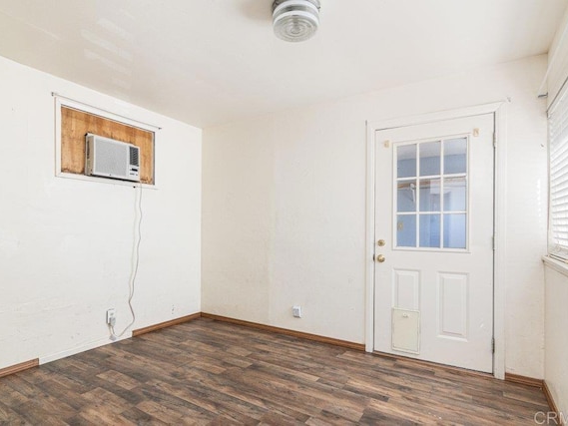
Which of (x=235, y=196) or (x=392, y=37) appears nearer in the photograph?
(x=392, y=37)

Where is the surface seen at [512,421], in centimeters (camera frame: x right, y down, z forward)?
(139, 127, 207)

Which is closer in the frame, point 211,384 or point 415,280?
point 211,384

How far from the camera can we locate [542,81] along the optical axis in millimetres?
2512

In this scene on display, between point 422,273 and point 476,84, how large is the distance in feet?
5.38

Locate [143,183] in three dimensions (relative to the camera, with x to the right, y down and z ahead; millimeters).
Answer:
(-1555, -330, 3636)

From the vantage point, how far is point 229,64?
2.67m

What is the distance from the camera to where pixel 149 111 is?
3727 mm

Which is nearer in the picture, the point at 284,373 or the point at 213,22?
the point at 213,22

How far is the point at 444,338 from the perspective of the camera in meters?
2.85

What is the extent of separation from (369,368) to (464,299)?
3.18ft

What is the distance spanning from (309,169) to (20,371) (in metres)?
3.10

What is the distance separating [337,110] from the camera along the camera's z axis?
3.41m

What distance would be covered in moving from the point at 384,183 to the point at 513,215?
103 cm

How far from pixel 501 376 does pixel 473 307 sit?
526 mm

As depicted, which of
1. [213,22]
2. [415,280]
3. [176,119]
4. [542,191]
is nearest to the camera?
[213,22]

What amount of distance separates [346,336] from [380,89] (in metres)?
2.41

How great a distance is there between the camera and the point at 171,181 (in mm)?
3981

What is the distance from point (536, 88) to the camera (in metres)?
2.56

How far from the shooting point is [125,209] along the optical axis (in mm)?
3450

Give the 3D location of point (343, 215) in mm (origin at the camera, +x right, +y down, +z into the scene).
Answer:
(597, 30, 3357)

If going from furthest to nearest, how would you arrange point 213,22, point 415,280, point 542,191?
point 415,280
point 542,191
point 213,22

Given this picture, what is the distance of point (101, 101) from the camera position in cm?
323
